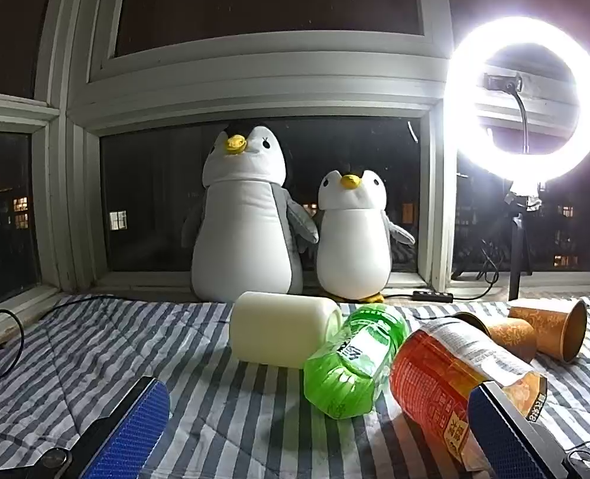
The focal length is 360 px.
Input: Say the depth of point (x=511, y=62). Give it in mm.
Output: 508
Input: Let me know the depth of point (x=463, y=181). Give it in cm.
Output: 61.6
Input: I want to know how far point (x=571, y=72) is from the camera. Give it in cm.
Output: 39.6
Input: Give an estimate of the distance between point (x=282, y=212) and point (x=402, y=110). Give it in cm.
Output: 27.3
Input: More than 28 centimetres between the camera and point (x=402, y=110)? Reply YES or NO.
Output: YES
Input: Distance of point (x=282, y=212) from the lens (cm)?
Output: 54.9
